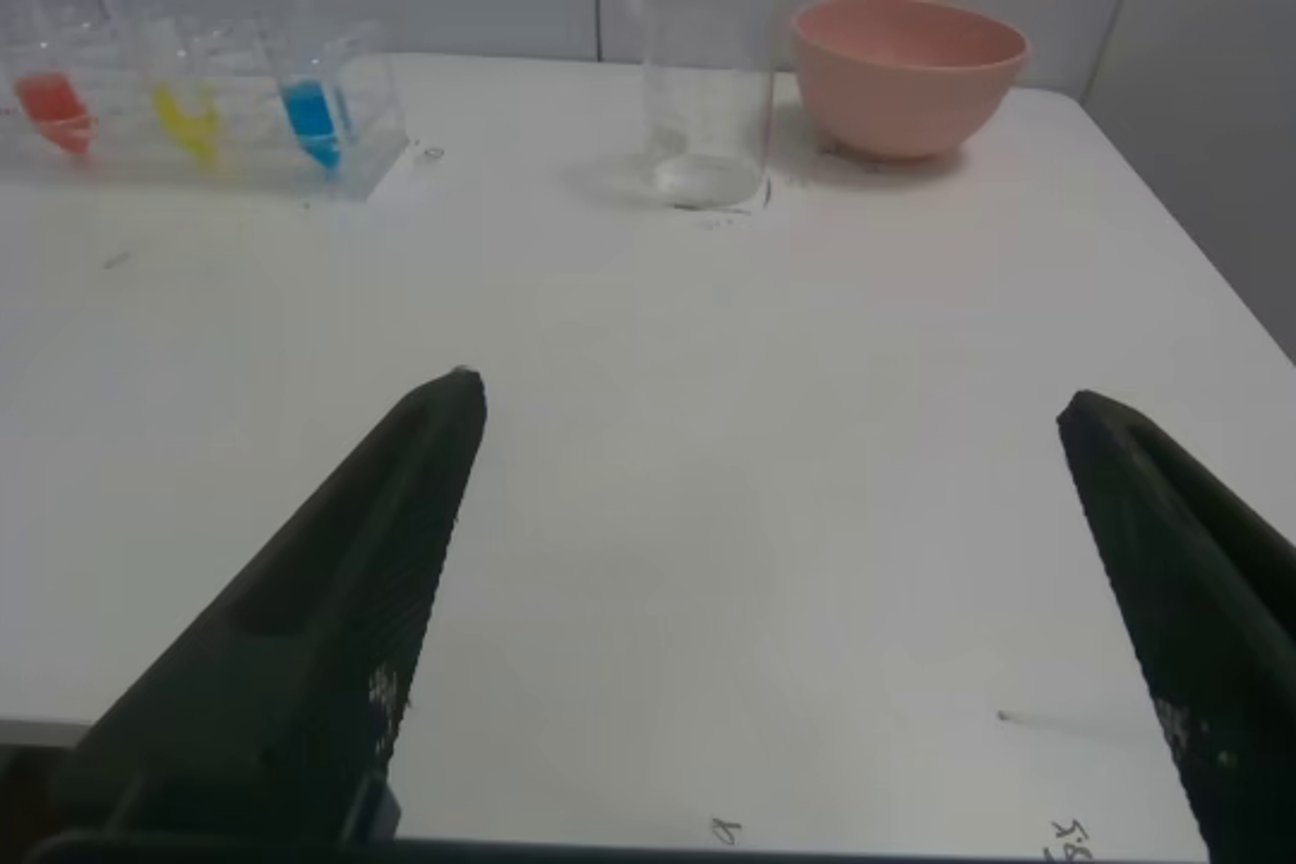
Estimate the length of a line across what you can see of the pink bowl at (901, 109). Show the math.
True size ≈ 12.6 cm
Opposite edges: (800, 80), (1014, 80)
Apparent size = 1014 - 800 = 214 px
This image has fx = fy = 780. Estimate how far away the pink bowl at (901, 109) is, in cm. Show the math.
Depth = focal length × true size / apparent size = 780 × 12.6 / 214 = 45.9 cm
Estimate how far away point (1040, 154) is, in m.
0.539
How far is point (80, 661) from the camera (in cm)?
23.3
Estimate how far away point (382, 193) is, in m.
0.458
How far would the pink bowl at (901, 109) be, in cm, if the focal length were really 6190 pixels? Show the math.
Depth = focal length × true size / apparent size = 6190 × 12.6 / 214 = 364.5 cm
